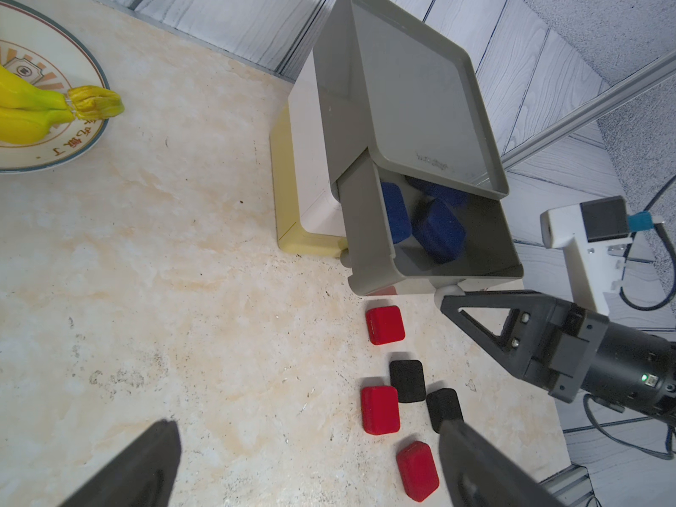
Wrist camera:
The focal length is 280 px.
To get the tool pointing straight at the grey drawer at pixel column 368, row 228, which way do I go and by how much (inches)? 2.3 in to the right, 0.3 in up.
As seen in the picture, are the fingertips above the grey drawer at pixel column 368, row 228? No.
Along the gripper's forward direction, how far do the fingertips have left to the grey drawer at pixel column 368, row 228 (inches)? About 6.6 in.
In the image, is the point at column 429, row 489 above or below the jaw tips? Below.
